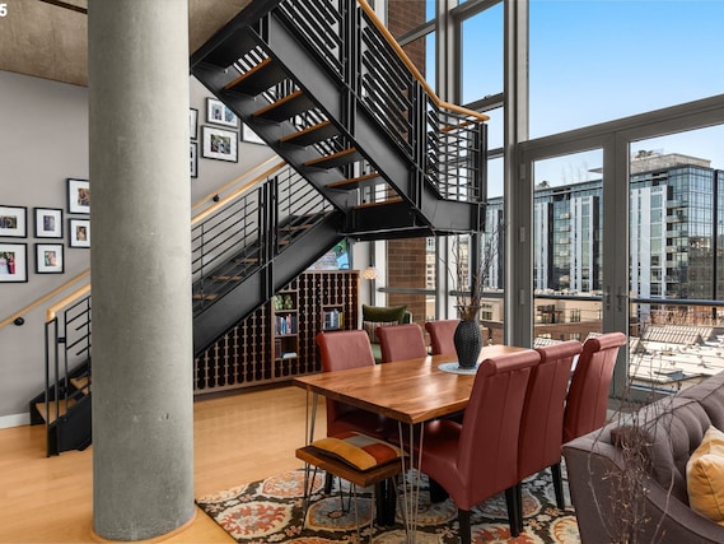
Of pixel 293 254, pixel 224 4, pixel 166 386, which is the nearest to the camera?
pixel 166 386

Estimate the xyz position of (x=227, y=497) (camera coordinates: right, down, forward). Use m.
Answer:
(-0.84, 1.39, 3.20)

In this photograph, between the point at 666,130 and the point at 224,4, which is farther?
the point at 666,130

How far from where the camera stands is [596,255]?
16.1 ft

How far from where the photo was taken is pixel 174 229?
2.82 m

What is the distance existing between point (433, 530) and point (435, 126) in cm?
331

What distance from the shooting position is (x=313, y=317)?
6677 mm

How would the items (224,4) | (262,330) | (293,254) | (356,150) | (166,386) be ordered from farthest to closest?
(262,330), (293,254), (356,150), (224,4), (166,386)

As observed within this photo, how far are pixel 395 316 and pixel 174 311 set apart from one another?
3970mm

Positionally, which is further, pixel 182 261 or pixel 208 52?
pixel 208 52

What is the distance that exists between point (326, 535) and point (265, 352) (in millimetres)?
3601

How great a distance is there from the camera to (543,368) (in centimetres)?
270

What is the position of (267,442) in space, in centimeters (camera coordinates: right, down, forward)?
(-77, 140, 424)

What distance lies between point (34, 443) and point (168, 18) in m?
3.53

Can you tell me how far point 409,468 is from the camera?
2.66 meters

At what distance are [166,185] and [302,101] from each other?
165 centimetres

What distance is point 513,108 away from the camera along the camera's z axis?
5.57 meters

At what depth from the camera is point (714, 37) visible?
14.1 feet

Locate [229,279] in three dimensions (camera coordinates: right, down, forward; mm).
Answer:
(-1266, 73, 4943)

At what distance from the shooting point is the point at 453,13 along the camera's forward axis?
6.40m

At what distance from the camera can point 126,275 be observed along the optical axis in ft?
8.84

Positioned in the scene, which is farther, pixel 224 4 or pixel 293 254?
pixel 293 254

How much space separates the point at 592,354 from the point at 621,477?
5.82 ft
